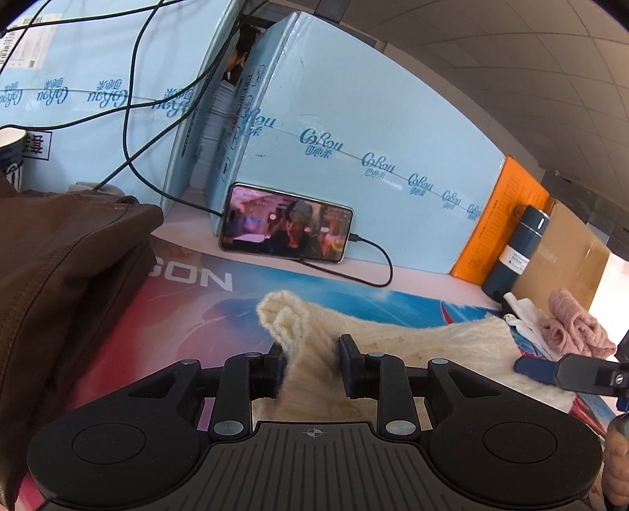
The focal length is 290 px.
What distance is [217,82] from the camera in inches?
13.61

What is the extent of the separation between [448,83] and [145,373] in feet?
16.293

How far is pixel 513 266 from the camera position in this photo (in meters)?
0.527

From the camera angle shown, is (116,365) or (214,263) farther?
(214,263)

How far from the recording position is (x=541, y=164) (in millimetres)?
4348

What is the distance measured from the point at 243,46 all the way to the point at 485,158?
45.8cm

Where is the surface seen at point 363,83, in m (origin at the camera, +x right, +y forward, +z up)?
(0.056, 0.289, 0.219)

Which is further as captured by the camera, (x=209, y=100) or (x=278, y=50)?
(x=209, y=100)

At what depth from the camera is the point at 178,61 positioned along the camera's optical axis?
215 millimetres

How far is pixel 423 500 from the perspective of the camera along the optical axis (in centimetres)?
3.7

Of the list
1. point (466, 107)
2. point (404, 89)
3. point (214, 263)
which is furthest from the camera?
point (466, 107)

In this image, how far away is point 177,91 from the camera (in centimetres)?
23.2

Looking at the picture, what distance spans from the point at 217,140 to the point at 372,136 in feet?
0.846

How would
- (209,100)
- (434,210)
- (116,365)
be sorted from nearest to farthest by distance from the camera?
(116,365) < (209,100) < (434,210)

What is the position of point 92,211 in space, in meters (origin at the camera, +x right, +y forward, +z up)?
(-0.165, 0.167, 0.044)

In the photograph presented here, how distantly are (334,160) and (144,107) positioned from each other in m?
0.224

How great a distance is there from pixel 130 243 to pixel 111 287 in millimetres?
33

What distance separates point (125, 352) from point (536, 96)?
4.166 meters

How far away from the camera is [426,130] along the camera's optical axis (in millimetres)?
358

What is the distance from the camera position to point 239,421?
0.062 m

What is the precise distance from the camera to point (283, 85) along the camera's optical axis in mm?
259

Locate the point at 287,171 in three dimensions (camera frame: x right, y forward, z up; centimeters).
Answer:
(-3.2, 31.5, 11.1)

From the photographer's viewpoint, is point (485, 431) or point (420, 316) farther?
point (420, 316)
